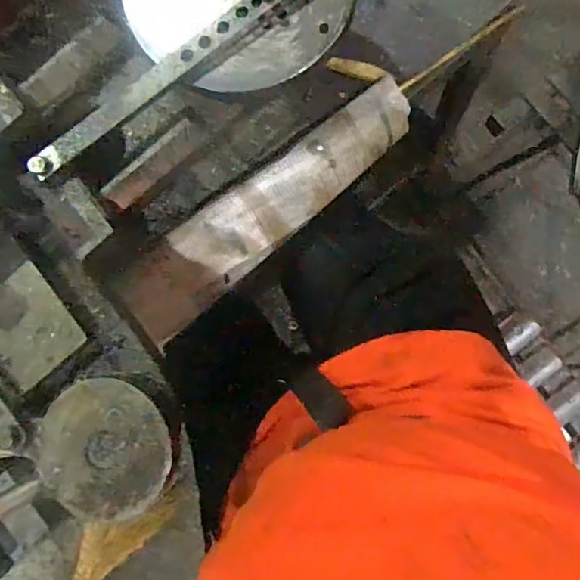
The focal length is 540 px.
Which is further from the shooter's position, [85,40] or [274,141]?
[274,141]

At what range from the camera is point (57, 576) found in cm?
139.1

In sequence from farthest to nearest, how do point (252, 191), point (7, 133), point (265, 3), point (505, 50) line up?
point (505, 50), point (252, 191), point (7, 133), point (265, 3)

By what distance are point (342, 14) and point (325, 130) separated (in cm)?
13.0

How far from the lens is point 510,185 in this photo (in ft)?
3.986

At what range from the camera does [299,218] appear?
0.571 meters

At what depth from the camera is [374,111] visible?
0.512 m

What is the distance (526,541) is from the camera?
241 millimetres

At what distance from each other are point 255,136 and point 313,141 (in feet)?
0.224

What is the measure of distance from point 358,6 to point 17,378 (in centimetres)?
47.7

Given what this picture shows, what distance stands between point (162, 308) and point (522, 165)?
95.2 centimetres

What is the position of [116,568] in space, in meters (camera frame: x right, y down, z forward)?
(-0.396, 0.631, 1.323)

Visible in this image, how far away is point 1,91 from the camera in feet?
1.495

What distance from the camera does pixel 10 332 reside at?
428 mm

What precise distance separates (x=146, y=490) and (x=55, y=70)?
354mm

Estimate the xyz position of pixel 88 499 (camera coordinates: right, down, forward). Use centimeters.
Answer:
(-14.4, 14.9, 41.2)

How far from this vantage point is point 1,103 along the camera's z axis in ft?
1.496

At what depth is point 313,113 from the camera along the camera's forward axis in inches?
21.87

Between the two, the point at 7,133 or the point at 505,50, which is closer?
the point at 7,133

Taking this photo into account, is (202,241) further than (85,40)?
Yes

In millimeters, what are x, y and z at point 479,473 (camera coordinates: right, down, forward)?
(109, 104, 314)

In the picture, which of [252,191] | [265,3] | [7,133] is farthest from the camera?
[252,191]

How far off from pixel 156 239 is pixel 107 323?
0.427 ft
